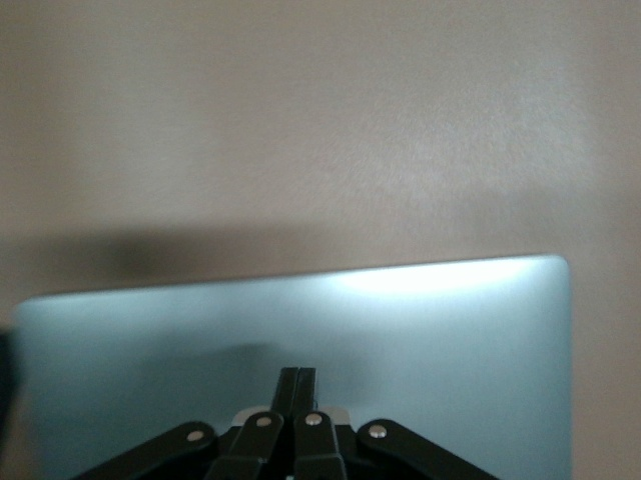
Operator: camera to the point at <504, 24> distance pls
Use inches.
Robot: I'd estimate 8.4in.
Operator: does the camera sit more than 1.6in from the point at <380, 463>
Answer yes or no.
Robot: Yes
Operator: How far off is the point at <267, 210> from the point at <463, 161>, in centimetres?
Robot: Straight line: 11.4cm.
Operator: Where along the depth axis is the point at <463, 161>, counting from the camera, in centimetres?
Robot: Depth: 22.1cm.
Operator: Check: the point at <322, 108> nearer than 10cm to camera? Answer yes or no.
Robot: No
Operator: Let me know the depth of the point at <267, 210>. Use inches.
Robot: It's roughly 8.5in from the lens.
